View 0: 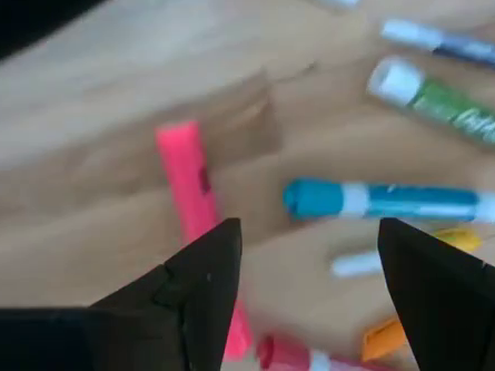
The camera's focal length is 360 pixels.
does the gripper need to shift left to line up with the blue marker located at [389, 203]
No
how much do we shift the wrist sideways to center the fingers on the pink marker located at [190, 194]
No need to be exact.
53 mm left
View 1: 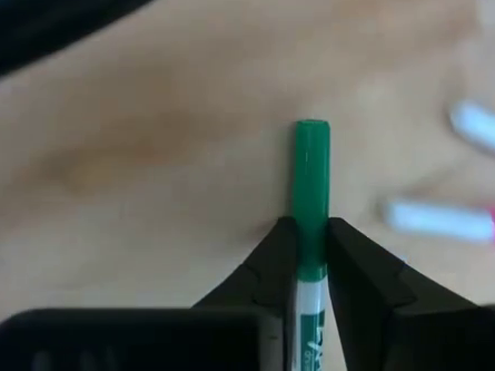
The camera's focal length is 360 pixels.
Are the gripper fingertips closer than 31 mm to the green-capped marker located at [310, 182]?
Yes
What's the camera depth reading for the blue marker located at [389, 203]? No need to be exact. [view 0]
186 mm
